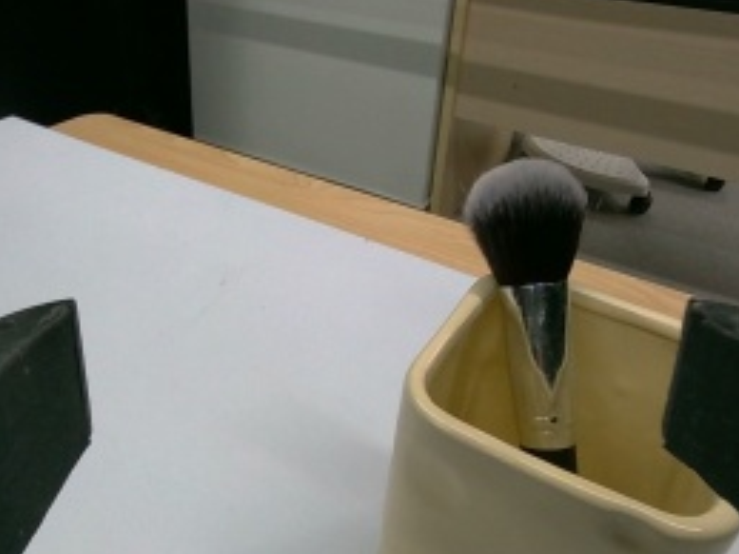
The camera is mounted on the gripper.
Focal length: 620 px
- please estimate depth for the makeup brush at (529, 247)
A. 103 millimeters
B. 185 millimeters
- B
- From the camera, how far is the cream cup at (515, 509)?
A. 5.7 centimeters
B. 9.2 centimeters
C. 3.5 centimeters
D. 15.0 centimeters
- D
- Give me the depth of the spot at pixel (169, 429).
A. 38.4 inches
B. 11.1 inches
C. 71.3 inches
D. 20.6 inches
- B
